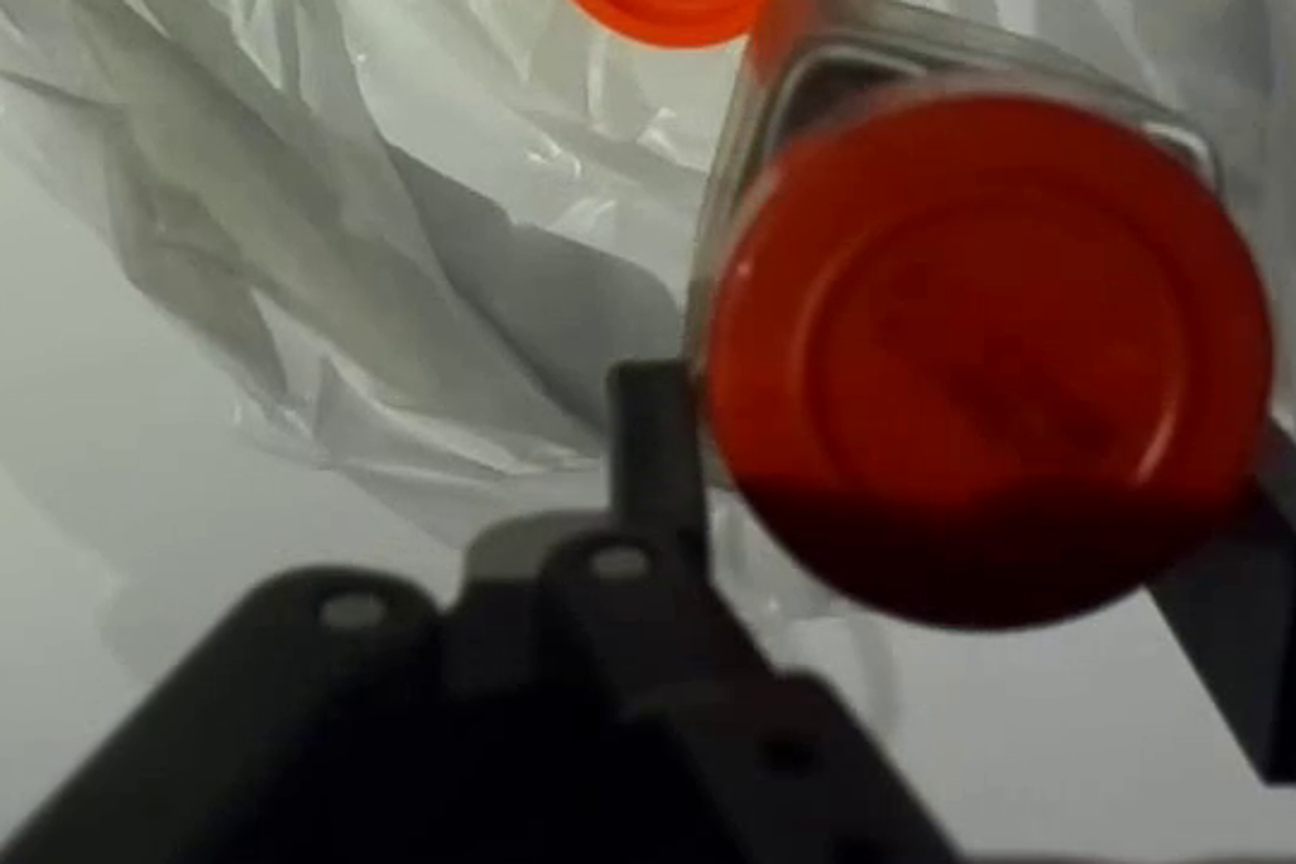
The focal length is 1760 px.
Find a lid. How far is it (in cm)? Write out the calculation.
Location: (990, 322)
Edges: (706, 360), (1270, 360)
Size in pixels = 1270 - 706 = 564 px
Real size ~ 4.4 cm
Depth = focal length * real size / size in pixels = 1760 * 4.4 / 564 = 13.7 cm
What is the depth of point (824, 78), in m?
0.190
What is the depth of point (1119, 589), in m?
0.140
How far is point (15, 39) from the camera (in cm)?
32.6
